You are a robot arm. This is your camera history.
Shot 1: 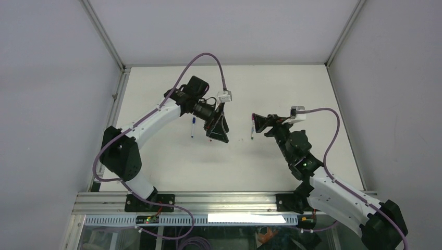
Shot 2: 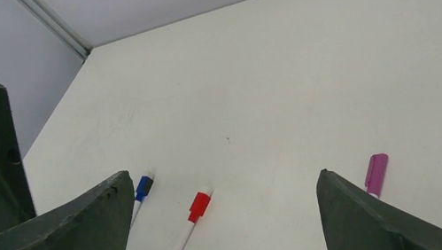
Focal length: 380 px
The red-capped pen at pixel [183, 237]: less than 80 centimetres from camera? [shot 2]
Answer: yes
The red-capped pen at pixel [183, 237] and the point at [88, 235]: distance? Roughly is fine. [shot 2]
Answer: Approximately 33 centimetres.
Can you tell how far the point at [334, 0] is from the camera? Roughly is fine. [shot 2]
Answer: Somewhere near 53 centimetres.
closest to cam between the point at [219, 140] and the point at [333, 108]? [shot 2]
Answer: The nearer one is the point at [333, 108].
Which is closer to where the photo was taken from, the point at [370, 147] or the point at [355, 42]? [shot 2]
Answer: The nearer one is the point at [370, 147].
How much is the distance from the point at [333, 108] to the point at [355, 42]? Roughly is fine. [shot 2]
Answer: ~10 centimetres
